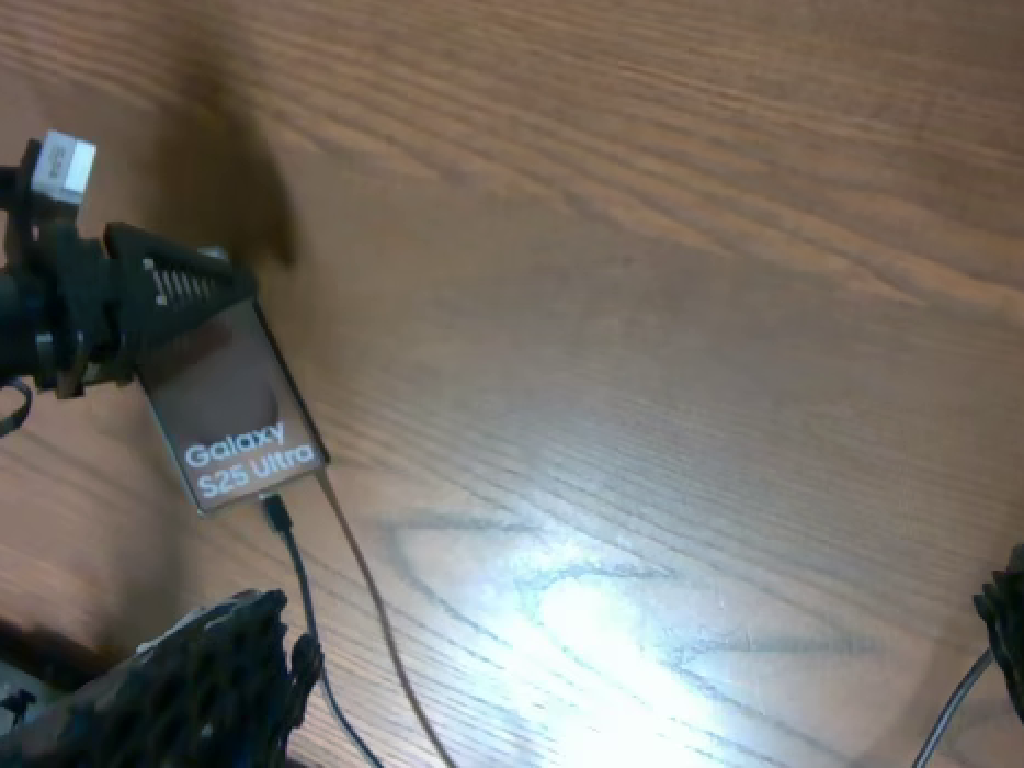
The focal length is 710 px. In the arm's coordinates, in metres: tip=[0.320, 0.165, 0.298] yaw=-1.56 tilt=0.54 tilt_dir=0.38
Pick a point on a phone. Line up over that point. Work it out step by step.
Phone: pixel (240, 435)
Where the gripper would land: (731, 470)
Offset right in the picture ~ -0.293 m
Offset up in the picture ~ 0.017 m
Picture right, in the arm's axes = (cos(yaw), sin(yaw)) = (cos(-1.56), sin(-1.56)) = (0.011, -1.000)
Picture up, in the arm's axes = (-sin(yaw), cos(yaw)) = (1.000, 0.011)
Move = offset right * picture right + offset up * picture up = -0.293 * (0.011, -1.000) + 0.017 * (1.000, 0.011) = (0.014, 0.293) m
Target = tip + move = (0.320, 0.165) + (0.014, 0.293) = (0.334, 0.458) m
Distance to move = sqrt(0.014**2 + 0.293**2) = 0.293 m
Lined up already (within 0.02 m)? 0.293 >= 0.02, so no
